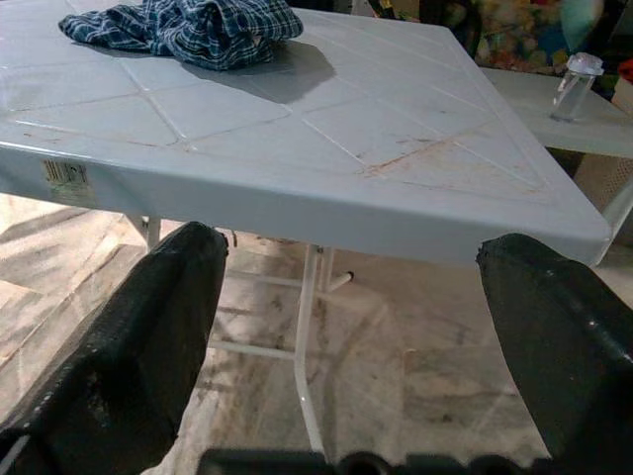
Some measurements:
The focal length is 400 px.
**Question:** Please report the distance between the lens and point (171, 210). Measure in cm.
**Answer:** Roughly 26.7 centimeters from the viewpoint.

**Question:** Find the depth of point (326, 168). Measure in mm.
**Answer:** Estimated at 276 millimeters.

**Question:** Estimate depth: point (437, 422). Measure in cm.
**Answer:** 89.0 centimeters.

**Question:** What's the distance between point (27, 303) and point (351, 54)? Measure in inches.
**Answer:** Looks like 41.0 inches.

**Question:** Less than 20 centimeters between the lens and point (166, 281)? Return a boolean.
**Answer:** true

